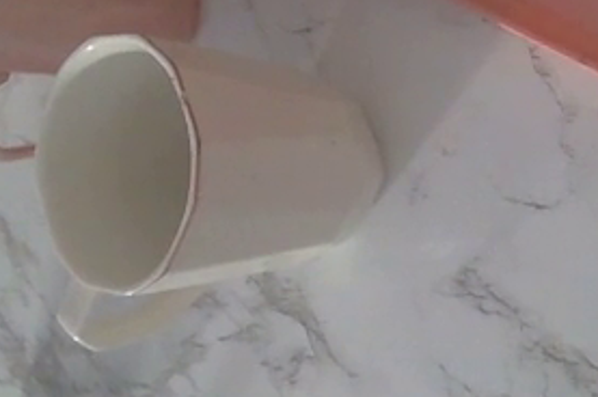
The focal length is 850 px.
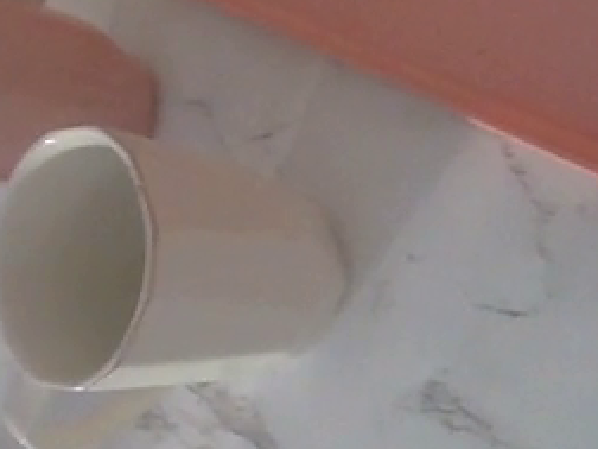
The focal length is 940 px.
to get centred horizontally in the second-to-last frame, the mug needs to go right.
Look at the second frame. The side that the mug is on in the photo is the left.
